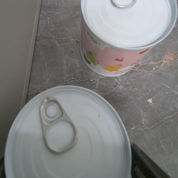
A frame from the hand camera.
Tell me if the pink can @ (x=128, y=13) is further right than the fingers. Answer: Yes
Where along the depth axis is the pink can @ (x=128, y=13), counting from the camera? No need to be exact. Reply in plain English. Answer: About 10 cm from the camera.
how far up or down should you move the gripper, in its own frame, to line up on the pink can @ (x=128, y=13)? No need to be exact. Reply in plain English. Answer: Moving 9 cm up aligns it.
